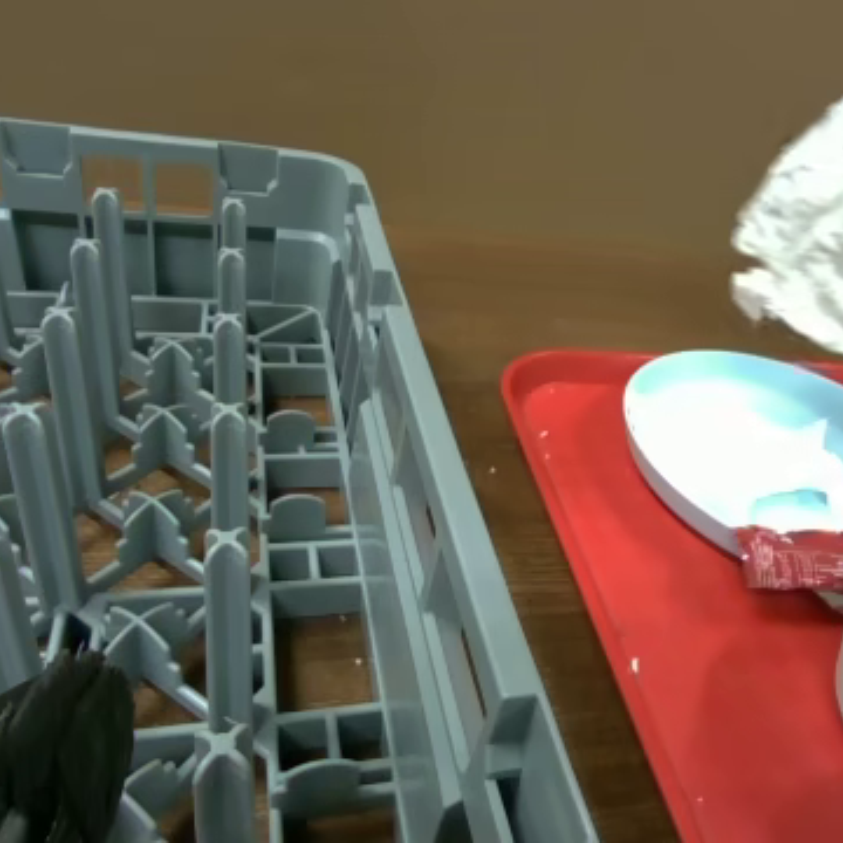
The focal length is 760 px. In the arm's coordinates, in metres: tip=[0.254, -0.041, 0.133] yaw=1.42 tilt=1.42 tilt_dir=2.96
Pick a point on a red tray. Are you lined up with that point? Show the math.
Red tray: at (720, 652)
Where the gripper would land, going straight down: below the picture
Error right in the picture: about 0.120 m
Error up in the picture: about 0.137 m
Picture right, in the arm's axes = (cos(yaw), sin(yaw)) = (cos(1.42), sin(1.42)) = (0.150, 0.989)
Picture up, in the arm's axes = (-sin(yaw), cos(yaw)) = (-0.989, 0.150)
Move = error right * picture right + error up * picture up = 0.120 * (0.150, 0.989) + 0.137 * (-0.989, 0.150) = (-0.117, 0.139) m
Target = tip + move = (0.254, -0.041) + (-0.117, 0.139) = (0.137, 0.098) m
Distance to move = sqrt((-0.117)^2 + 0.139^2) = 0.182 m
Lined up (within 0.02 m)? 0.182 >= 0.02, so no
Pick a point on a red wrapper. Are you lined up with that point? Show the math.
Red wrapper: at (813, 560)
Where the gripper would land, going straight down: below the picture
Error right in the picture: about 0.158 m
Error up in the picture: about 0.169 m
Picture right, in the arm's axes = (cos(yaw), sin(yaw)) = (cos(1.42), sin(1.42)) = (0.150, 0.989)
Picture up, in the arm's axes = (-sin(yaw), cos(yaw)) = (-0.989, 0.150)
Move = error right * picture right + error up * picture up = 0.158 * (0.150, 0.989) + 0.169 * (-0.989, 0.150) = (-0.143, 0.182) m
Target = tip + move = (0.254, -0.041) + (-0.143, 0.182) = (0.111, 0.141) m
Distance to move = sqrt((-0.143)^2 + 0.182^2) = 0.231 m
Lined up (within 0.02 m)? 0.231 >= 0.02, so no
